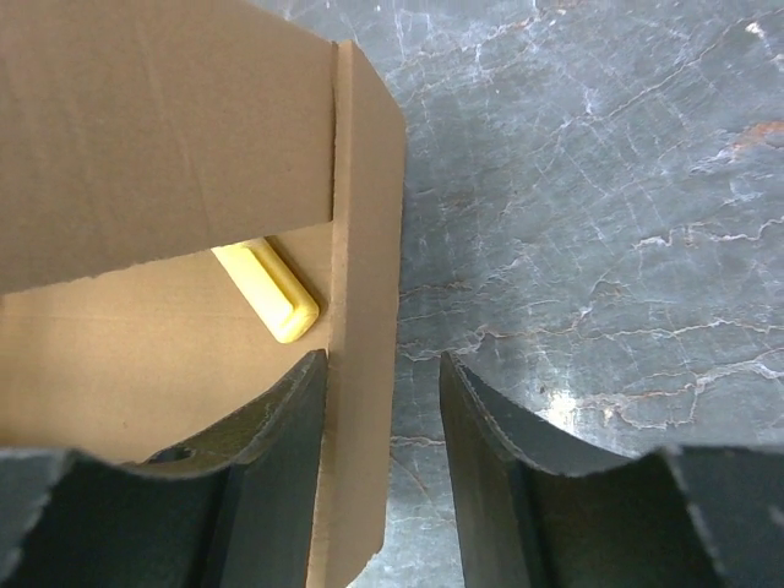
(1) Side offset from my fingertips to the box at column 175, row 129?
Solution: Best guess: 4.4 cm to the left.
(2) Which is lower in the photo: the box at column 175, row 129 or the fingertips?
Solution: The fingertips are lower in the photo.
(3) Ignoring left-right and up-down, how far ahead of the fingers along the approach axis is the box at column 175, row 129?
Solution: Estimated 1.3 cm.
